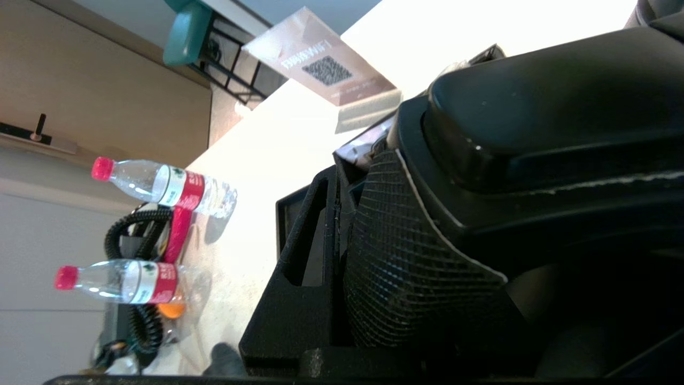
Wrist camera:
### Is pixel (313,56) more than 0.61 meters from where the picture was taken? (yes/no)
No.

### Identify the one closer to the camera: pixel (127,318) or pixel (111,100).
pixel (127,318)

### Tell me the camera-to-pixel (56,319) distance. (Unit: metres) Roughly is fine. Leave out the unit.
1.5

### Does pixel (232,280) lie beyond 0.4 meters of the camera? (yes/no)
Yes.

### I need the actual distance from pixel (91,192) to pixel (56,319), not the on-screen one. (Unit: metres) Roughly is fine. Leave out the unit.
0.7

